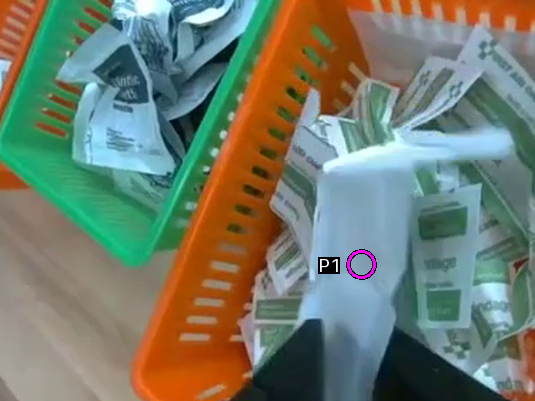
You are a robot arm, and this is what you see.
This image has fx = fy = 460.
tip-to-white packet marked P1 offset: right: 2 mm, up: 18 mm, forward: 1 mm
